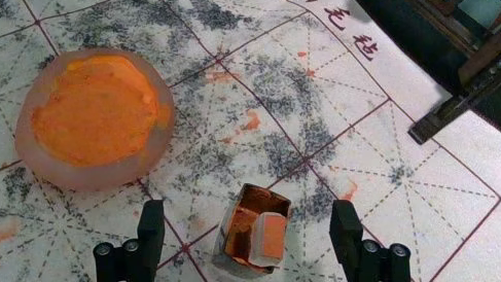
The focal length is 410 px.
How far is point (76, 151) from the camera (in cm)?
23.5
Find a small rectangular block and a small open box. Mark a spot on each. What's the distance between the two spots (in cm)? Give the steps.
Small rectangular block: pixel (267, 241), depth ≈ 17.0 cm
Small open box: pixel (229, 222), depth ≈ 20.5 cm
Gap in the image plane ≈ 1.6 cm
Depth gap = 20.5 − 17.0 = 3.5 cm
Total distance = √(gap in the image plane² + depth gap²) = √(1.6² + 3.5²) = 3.8 cm
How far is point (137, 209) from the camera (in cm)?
23.6
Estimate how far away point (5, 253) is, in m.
0.210
